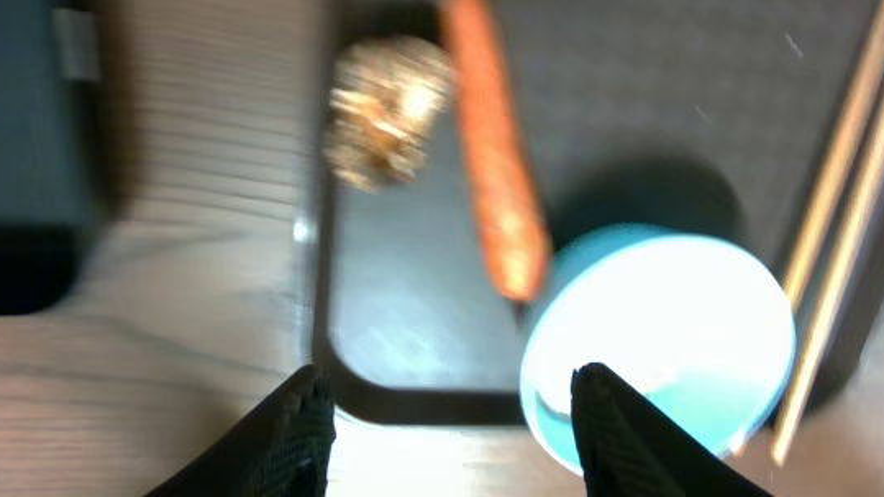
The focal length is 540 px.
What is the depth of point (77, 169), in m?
0.211
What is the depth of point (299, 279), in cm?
24.0
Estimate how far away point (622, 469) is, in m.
0.072
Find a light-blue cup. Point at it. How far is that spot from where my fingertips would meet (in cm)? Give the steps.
Where the fingertips would meet: at (447, 391), depth ≈ 9.5 cm
Light-blue cup: at (663, 305), depth ≈ 27.1 cm
Forward = object depth − fingertip depth = 27.1 − 9.5 = 17.6 cm
Right of the fingertips ≈ 10.8 cm
Down from the fingertips ≈ 1.9 cm
Straight-line distance = √(forward² + right² + down²) = √(17.6² + 10.8² + 1.9²) = 20.7 cm
